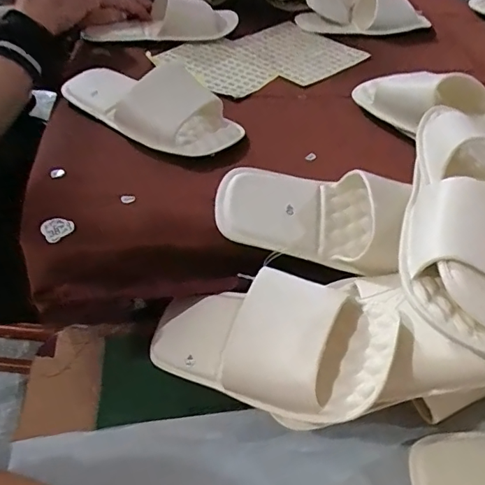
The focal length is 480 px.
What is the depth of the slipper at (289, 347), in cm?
39.6
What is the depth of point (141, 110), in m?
0.526
